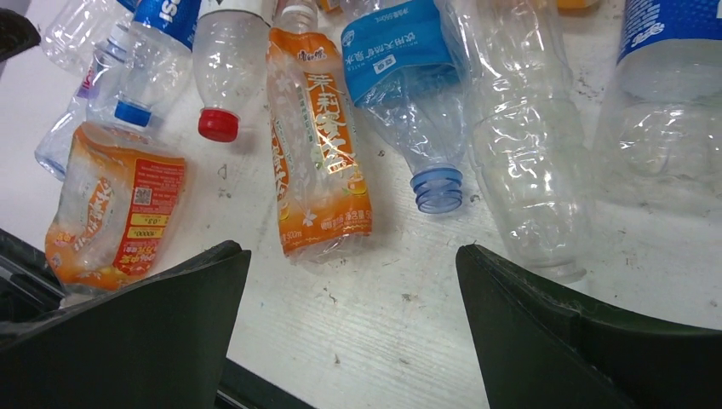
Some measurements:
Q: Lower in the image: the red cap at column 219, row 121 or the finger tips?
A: the finger tips
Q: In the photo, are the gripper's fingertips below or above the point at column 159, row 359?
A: above
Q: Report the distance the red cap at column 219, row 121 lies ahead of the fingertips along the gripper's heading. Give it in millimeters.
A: 164 millimeters
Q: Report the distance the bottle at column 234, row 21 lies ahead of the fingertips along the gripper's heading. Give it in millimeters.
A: 233 millimeters
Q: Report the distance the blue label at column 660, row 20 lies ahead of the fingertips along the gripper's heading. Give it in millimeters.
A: 102 millimeters
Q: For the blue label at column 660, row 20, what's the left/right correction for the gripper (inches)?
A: right by 6 inches
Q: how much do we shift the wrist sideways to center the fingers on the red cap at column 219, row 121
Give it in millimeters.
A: left by 111 millimeters
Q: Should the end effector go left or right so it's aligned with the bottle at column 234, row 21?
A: left
